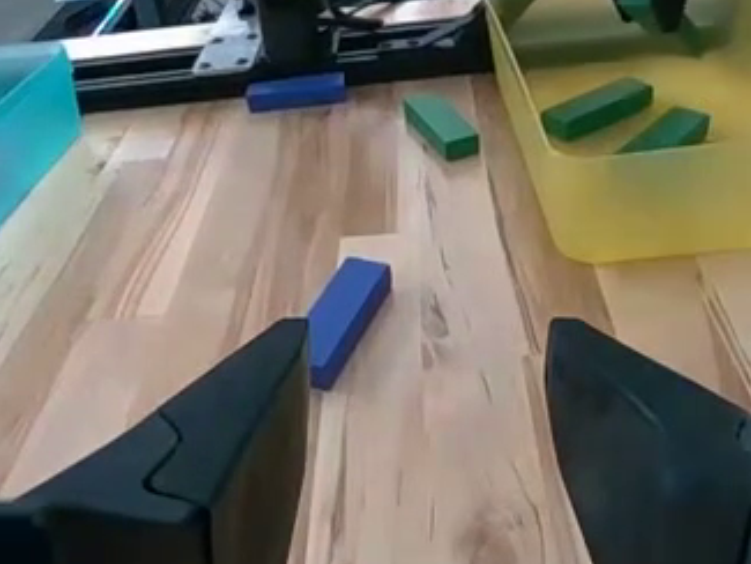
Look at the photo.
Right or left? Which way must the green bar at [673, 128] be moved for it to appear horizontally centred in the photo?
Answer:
Left.
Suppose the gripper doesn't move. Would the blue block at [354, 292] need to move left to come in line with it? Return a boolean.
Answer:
False
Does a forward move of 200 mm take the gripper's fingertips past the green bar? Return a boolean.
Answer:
False
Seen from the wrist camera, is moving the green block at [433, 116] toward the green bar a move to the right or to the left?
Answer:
Right.
